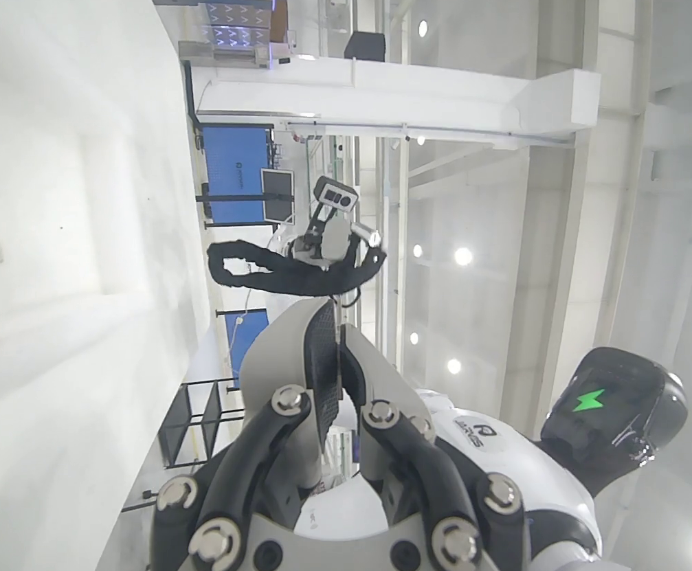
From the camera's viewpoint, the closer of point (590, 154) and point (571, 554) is point (571, 554).
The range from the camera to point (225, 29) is one hundred forty-eight inches.
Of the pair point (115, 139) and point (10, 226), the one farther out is point (115, 139).
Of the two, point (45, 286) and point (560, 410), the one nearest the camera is point (45, 286).
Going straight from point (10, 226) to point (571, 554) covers twenty-four inches.
